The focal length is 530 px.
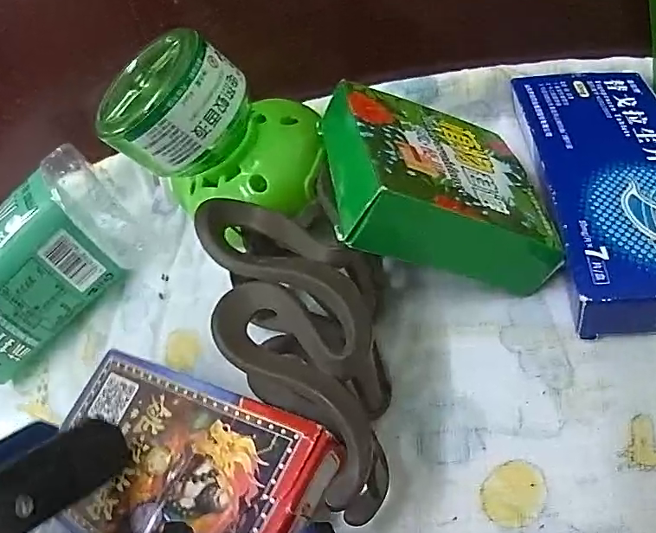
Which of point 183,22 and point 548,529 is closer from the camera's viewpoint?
point 548,529

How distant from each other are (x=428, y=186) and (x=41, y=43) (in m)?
0.175

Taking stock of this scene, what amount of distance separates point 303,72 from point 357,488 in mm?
163

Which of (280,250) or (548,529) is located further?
(280,250)

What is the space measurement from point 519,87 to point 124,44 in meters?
0.152

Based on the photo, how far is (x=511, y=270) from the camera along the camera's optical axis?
0.140 metres

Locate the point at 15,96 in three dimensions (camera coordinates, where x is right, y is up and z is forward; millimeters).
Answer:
(-138, 88, 212)

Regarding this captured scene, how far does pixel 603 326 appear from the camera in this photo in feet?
0.419

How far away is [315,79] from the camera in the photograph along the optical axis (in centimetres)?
21.2

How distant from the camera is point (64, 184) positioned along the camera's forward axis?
18.1 centimetres

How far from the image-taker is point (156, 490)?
0.393 ft

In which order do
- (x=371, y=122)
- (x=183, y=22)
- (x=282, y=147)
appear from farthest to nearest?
(x=183, y=22) > (x=282, y=147) > (x=371, y=122)

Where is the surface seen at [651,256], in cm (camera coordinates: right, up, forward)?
(8.5, 0.8, 12.4)

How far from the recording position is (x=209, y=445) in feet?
0.398

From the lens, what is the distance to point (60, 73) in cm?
20.6

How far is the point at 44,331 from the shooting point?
7.54 inches

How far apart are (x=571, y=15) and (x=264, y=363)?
6.92 inches

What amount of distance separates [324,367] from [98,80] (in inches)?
6.75

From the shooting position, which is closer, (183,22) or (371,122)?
(371,122)

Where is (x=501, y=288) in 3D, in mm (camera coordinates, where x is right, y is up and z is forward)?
(51, -5, 152)

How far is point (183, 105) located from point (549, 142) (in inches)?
4.37

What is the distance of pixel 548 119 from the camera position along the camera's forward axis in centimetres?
16.8

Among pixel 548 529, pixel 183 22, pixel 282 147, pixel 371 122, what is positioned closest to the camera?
pixel 548 529
